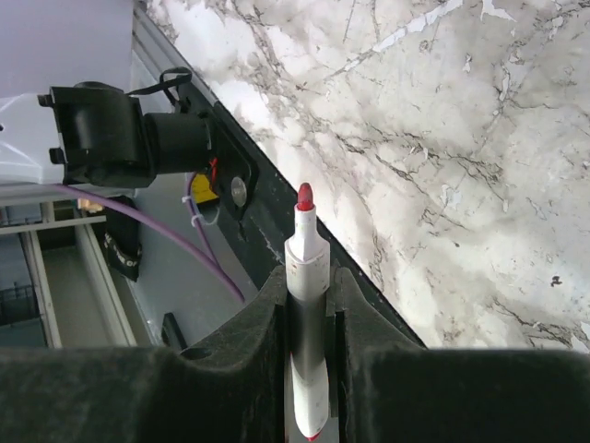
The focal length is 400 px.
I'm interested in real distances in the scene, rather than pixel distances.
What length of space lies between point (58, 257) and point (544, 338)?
279.6 cm

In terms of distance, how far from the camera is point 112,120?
14.07 inches

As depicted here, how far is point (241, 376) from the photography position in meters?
0.05

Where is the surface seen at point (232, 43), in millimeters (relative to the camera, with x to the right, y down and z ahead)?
(-58, -168, 384)

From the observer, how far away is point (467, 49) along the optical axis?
0.631ft

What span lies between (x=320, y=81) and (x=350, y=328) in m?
0.24

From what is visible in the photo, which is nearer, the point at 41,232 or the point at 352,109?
the point at 352,109

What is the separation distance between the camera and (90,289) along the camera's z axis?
2396 mm

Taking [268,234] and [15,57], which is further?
[15,57]

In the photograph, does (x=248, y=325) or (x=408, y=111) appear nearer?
(x=248, y=325)

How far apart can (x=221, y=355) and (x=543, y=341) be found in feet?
0.58

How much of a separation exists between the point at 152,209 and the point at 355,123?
1.595 ft

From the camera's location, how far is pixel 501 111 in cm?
18.3

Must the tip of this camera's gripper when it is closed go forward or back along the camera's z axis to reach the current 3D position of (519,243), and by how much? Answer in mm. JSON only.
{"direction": "forward", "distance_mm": 36}

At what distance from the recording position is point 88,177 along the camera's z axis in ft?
1.18

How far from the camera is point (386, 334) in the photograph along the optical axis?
82mm

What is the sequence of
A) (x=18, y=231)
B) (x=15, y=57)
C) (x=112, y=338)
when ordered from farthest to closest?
(x=18, y=231), (x=112, y=338), (x=15, y=57)

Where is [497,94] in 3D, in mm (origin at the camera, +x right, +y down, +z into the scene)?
(97, -61, 183)

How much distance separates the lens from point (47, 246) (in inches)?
100.46

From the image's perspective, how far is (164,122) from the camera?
0.40m

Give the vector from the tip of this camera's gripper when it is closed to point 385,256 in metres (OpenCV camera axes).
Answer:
(0.053, 0.004, 0.112)

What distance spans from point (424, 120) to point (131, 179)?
0.905 ft

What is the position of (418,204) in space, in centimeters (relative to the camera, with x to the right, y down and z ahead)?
(7.4, -1.0, 23.3)

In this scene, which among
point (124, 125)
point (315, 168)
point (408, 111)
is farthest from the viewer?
point (124, 125)

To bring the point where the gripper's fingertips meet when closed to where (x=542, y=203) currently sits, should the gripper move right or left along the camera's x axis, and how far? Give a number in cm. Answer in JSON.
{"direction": "right", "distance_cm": 10.6}

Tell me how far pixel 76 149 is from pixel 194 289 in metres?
0.28

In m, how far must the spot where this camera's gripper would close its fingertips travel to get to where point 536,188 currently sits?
0.11
